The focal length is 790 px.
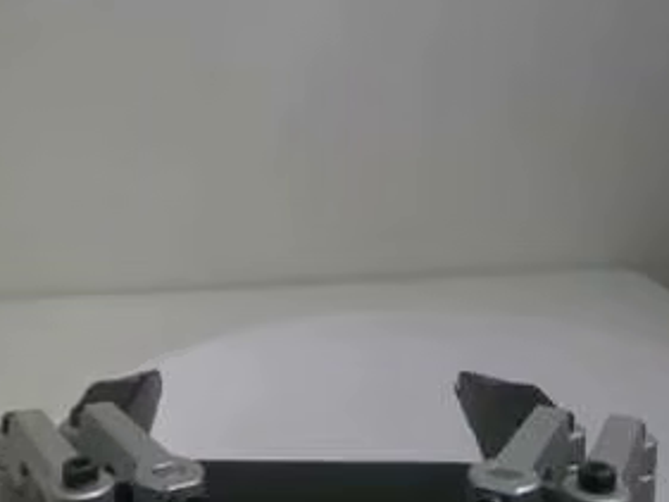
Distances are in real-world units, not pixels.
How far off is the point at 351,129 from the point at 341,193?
5.6 centimetres

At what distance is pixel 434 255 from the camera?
2.314 feet

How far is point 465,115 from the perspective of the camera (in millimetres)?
674

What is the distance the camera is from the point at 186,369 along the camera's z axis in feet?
1.383

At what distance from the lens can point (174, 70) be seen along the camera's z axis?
63.0 cm

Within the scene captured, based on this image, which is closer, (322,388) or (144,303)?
(322,388)

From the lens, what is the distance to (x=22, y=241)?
65.4 centimetres

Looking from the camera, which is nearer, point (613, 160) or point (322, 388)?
point (322, 388)

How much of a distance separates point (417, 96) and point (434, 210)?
100 millimetres

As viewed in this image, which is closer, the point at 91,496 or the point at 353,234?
the point at 91,496

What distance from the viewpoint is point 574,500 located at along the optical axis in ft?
0.501

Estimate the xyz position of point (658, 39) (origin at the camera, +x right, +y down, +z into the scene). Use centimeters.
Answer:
(27.2, -18.0, 67.9)

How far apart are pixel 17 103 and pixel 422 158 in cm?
34.0

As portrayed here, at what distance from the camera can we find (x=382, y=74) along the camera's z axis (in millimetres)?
654

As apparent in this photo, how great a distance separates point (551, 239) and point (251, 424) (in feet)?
1.351

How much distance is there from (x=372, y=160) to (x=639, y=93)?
9.31 inches

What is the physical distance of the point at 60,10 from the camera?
1.983 ft

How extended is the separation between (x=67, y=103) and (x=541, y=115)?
0.398 meters

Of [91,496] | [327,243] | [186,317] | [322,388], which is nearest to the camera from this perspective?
[91,496]

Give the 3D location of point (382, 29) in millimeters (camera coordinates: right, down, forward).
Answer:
(38, -182, 644)

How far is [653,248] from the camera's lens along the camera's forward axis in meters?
0.732

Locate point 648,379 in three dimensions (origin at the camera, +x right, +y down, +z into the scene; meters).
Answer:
(0.164, 0.067, 0.432)

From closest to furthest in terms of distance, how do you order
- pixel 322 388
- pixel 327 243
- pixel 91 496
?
pixel 91 496
pixel 322 388
pixel 327 243
